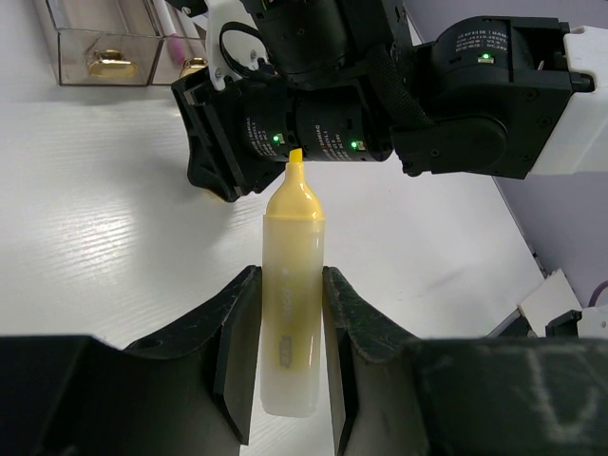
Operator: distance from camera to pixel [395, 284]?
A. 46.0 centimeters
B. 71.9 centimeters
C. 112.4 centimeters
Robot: A.
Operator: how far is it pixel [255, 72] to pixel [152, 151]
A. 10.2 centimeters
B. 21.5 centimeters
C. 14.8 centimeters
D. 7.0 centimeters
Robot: C.
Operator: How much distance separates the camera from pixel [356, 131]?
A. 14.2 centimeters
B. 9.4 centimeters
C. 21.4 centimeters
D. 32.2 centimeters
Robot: C.
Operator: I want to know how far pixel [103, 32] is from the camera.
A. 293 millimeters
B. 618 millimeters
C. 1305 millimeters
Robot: A.
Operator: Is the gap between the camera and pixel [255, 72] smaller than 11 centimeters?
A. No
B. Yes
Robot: A.
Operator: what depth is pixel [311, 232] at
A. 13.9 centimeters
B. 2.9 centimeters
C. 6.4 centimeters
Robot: A.
